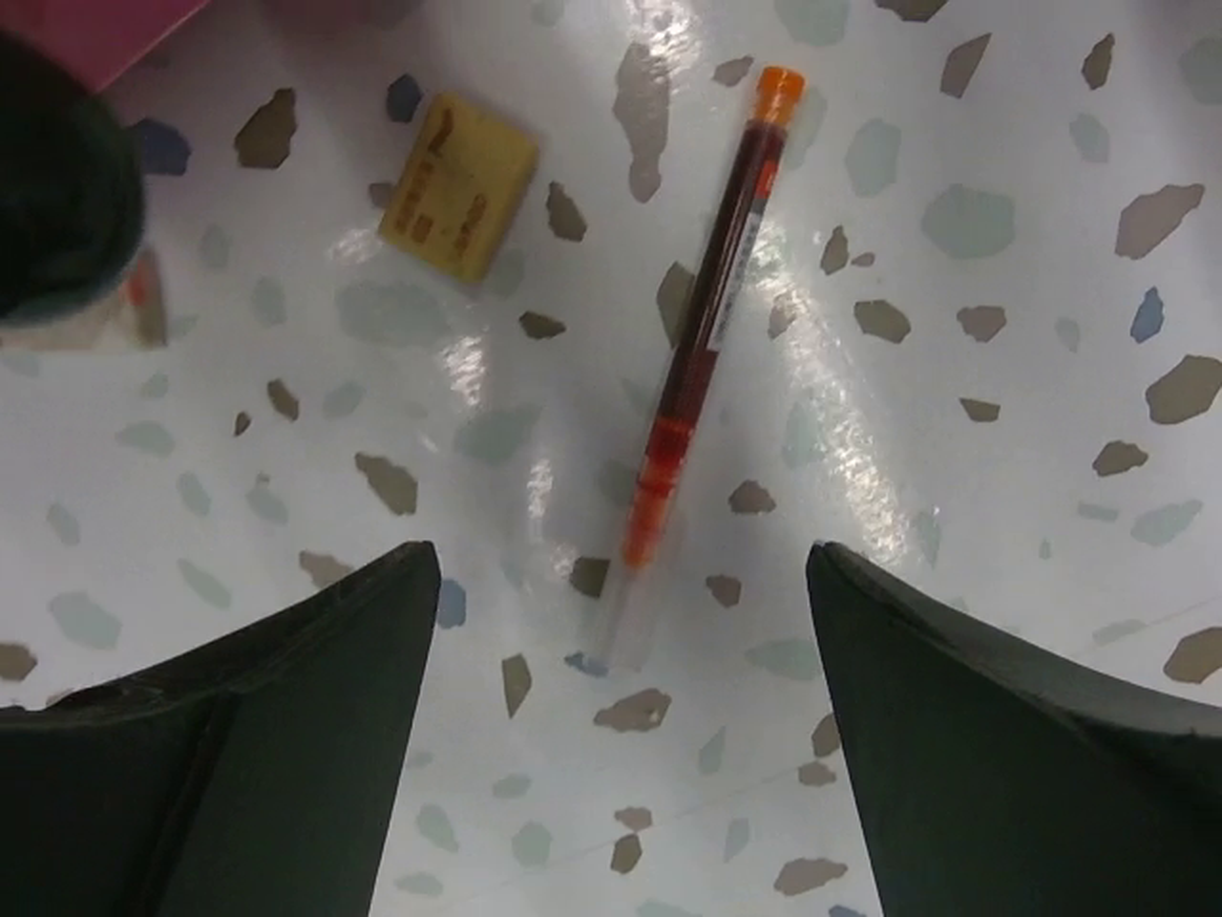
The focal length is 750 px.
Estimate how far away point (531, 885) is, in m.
0.21
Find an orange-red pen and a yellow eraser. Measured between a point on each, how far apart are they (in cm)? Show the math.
Orange-red pen: at (697, 363), depth ≈ 16.7 cm
Yellow eraser: at (455, 188), depth ≈ 15.3 cm
Offset across the image ≈ 6.1 cm
Depth offset = 16.7 − 15.3 = 1.4 cm
Straight-line distance = √(offset across the image² + depth offset²) = √(6.1² + 1.4²) = 6.3 cm
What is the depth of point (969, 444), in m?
0.18
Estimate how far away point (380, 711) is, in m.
0.12
